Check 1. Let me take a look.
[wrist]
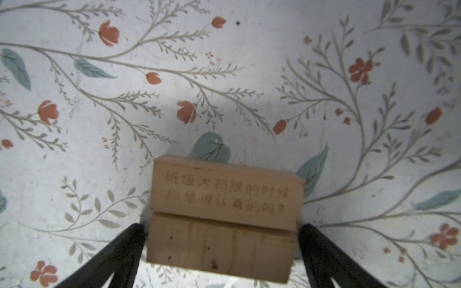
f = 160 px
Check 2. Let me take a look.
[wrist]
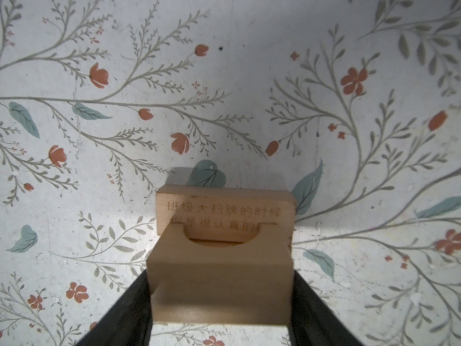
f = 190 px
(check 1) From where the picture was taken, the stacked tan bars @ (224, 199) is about 7.9 centimeters away.
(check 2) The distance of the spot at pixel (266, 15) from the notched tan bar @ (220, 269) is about 11.2 centimeters.
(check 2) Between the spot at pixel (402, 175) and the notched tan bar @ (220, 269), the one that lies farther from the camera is the spot at pixel (402, 175).
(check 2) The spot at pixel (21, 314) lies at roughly 14.3 centimeters from the camera.
